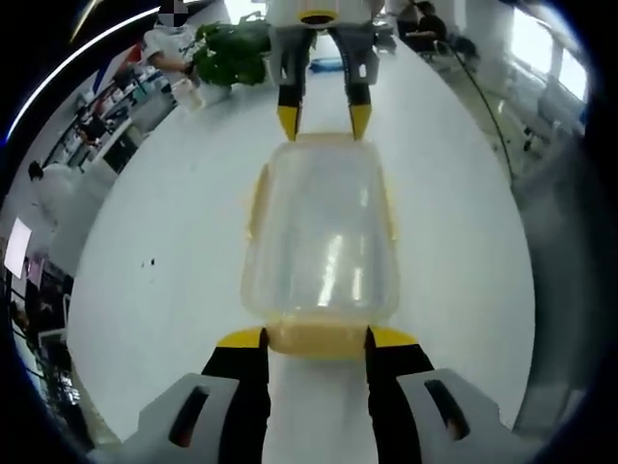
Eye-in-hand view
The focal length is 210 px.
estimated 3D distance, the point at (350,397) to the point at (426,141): 37.8 centimetres
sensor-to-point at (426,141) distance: 28.8 centimetres
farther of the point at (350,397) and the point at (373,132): the point at (373,132)
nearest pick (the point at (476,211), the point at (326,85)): the point at (476,211)
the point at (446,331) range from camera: 16.2 centimetres
